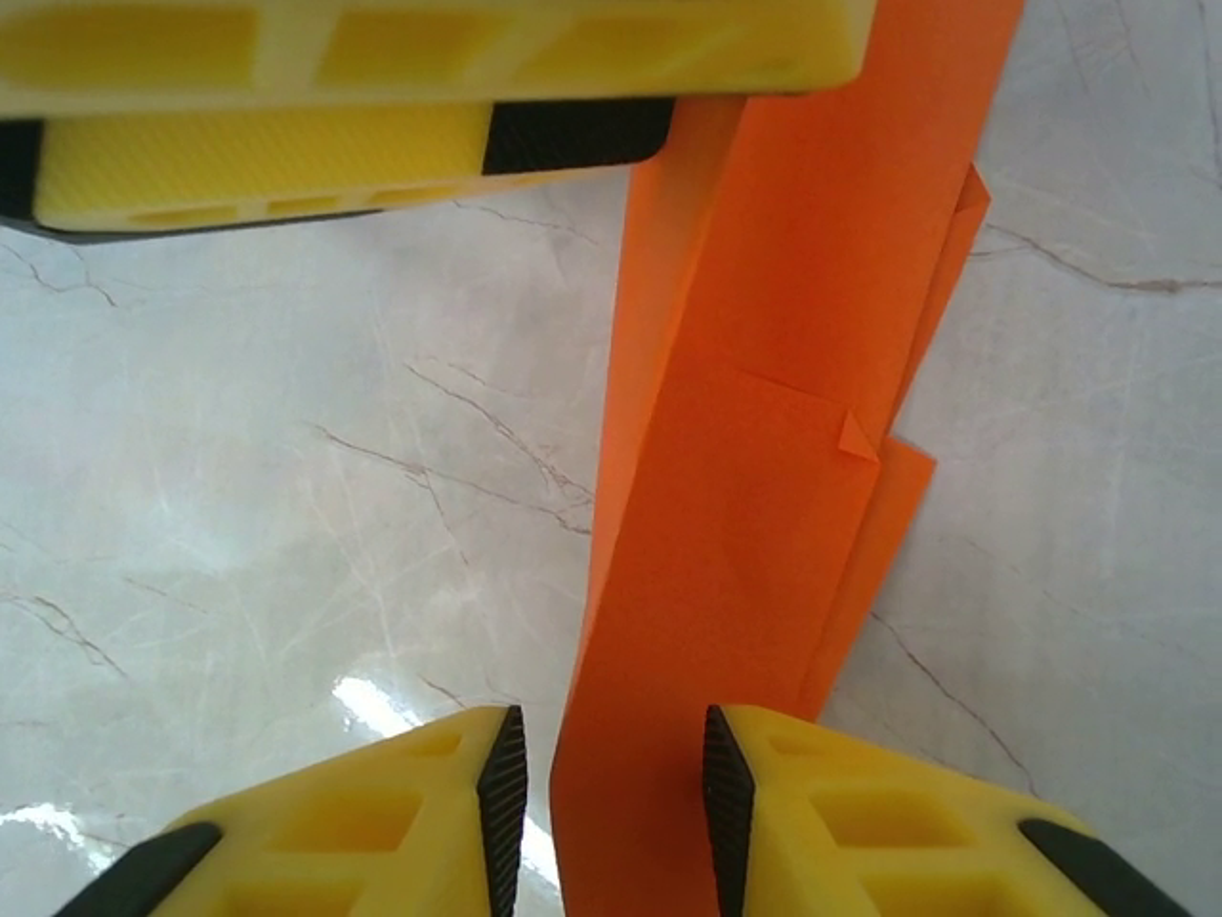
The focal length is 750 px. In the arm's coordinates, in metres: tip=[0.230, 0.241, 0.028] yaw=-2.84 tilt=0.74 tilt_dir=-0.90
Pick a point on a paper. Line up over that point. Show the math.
Paper: pixel (764, 480)
Spot straight below the gripper: (631, 736)
Offset right in the picture ≈ 0.019 m
Offset up in the picture ≈ 0.033 m
Picture right, in the arm's axes = (cos(yaw), sin(yaw)) = (cos(-2.84), sin(-2.84)) = (-0.955, -0.297)
Picture up, in the arm's axes = (-sin(yaw), cos(yaw)) = (0.297, -0.955)
Move = offset right * picture right + offset up * picture up = 0.019 * (-0.955, -0.297) + 0.033 * (0.297, -0.955) = (-0.008, -0.037) m
Target = tip + move = (0.230, 0.241) + (-0.008, -0.037) = (0.222, 0.204) m
Distance to move = sqrt((-0.008)^2 + (-0.037)^2) = 0.038 m
Lined up to begin with (within 0.02 m)? 0.038 >= 0.02, so no
